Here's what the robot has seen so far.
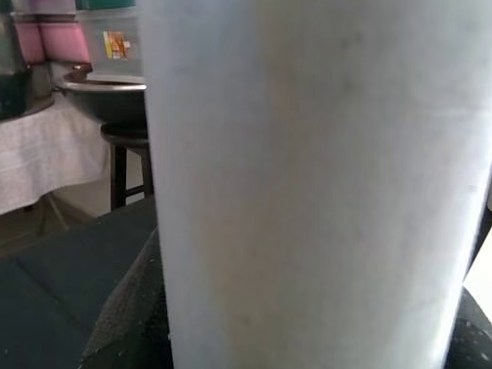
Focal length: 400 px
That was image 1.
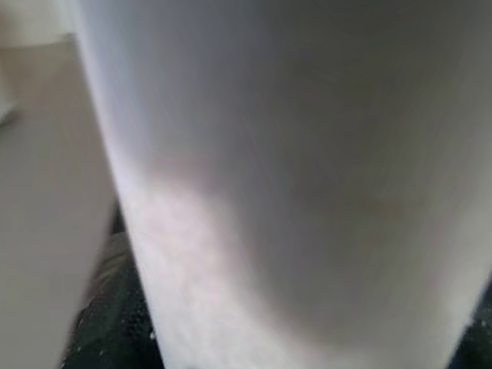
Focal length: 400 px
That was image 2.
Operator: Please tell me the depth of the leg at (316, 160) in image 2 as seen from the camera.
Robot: 5.0 cm
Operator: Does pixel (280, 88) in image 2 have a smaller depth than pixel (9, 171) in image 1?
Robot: yes
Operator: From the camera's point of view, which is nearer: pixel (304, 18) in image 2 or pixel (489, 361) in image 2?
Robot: pixel (304, 18) in image 2
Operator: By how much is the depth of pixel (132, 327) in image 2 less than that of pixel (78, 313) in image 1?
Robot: 26.3 cm
